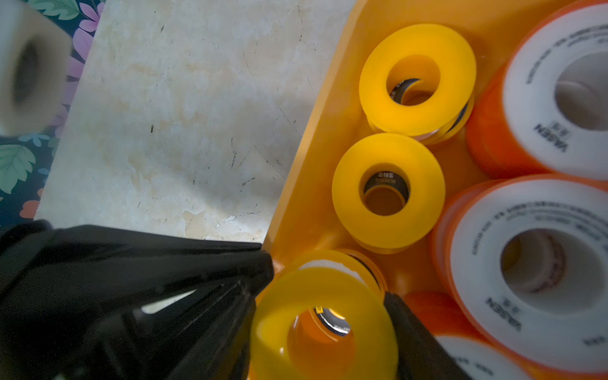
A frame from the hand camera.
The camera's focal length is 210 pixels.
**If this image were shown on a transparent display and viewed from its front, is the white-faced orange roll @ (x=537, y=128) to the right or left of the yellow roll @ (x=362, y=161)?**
Right

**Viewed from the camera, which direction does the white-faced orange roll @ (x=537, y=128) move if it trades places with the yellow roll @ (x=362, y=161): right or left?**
Left

